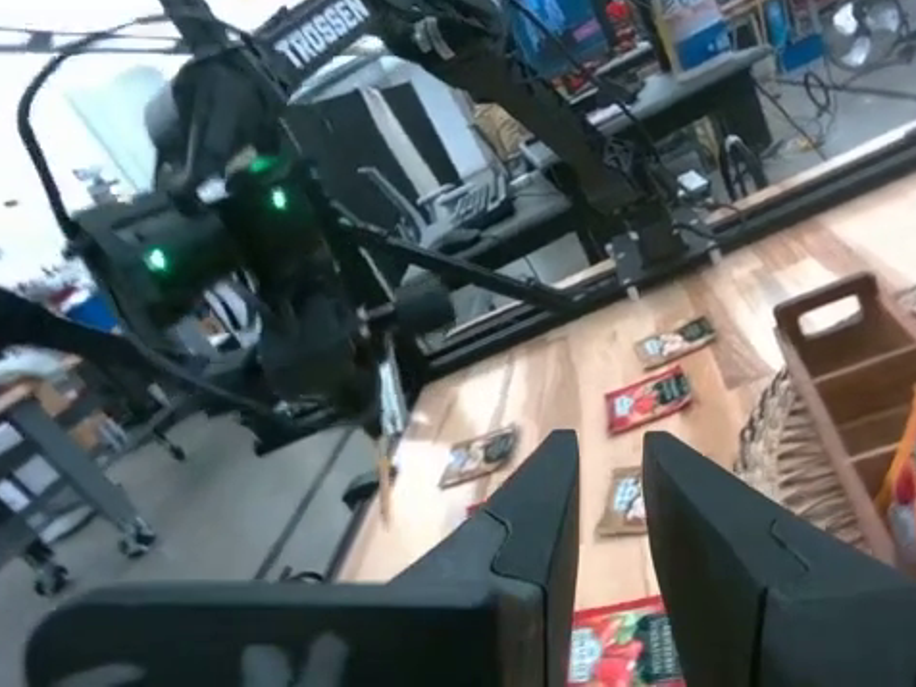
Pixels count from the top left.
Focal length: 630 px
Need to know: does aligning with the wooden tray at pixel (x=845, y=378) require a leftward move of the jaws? no
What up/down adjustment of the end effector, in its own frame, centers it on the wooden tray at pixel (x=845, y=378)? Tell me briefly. Move 9.3 cm down.
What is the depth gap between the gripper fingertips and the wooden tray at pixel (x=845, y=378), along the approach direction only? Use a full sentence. In the pointing direction, the distance still to close between the jaws and the wooden tray at pixel (x=845, y=378) is 24.3 cm.
